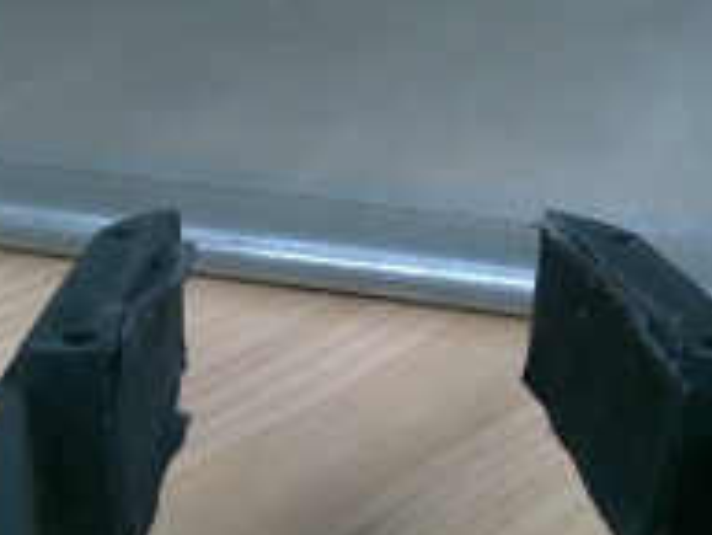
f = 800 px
**nearer the camera? the spot at (293,94) or the spot at (167,319)**
The spot at (167,319).

**nearer the camera? the spot at (710,252) or the spot at (632,477)**
The spot at (632,477).

**nearer the camera? the spot at (558,60) or the spot at (319,245)**
The spot at (319,245).

**the depth at the spot at (485,256) in cm?**
17.0 cm.

**Give an estimate of the distance between the spot at (293,94) and the spot at (319,245). Measure in cm.**
5.7 cm.

**Between the spot at (710,252) and the spot at (485,256), how far is it in cm?**
5.0 cm.

